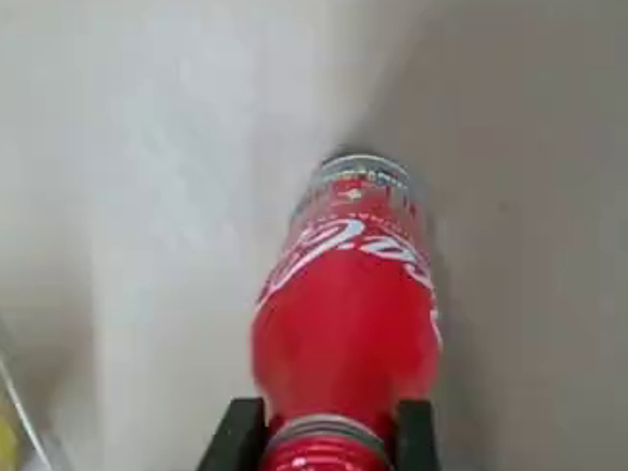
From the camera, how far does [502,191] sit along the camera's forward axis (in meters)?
0.297

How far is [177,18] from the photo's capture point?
0.291 metres

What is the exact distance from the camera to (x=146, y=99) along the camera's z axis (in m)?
0.303

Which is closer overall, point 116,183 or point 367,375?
point 367,375

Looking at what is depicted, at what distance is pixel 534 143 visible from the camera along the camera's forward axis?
28.9cm

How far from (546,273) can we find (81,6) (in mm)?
216

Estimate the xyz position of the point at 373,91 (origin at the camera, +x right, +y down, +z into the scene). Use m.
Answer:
(0.024, -0.057, 0.290)

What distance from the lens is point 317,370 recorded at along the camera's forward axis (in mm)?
165

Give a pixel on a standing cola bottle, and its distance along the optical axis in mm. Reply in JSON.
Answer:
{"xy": [340, 306], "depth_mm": 183}

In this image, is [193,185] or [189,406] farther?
[189,406]

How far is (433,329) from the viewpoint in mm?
194

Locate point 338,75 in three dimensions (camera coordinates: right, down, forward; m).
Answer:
(0.010, -0.063, 0.290)

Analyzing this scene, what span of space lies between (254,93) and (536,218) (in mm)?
125

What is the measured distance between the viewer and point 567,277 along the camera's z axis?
0.306 metres

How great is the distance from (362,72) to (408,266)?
0.366 feet

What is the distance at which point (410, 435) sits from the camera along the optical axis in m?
0.132

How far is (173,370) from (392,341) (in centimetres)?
19.0

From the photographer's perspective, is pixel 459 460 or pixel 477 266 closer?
pixel 477 266
